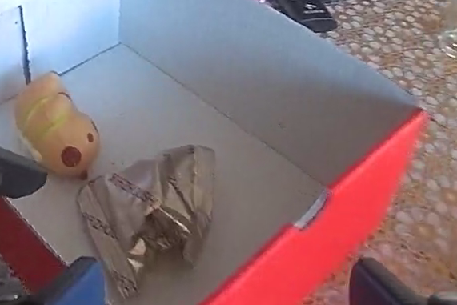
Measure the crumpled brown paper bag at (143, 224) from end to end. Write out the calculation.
Physical size ≈ 8.1 cm
Edges: (92, 244), (213, 197)
Size in the image = √((213 - 92)² + (244 - 197)²) = 130 px
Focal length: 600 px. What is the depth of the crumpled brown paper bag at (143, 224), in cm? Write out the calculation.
Distance from the camera = focal length · physical size / size in the image = 600 · 8.1 / 130 = 37.4 cm
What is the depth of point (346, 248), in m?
0.363
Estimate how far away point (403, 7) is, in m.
0.626
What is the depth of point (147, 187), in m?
0.349
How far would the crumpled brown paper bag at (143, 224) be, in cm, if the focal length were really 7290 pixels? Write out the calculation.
Distance from the camera = focal length · physical size / size in the image = 7290 · 8.1 / 130 = 454.2 cm
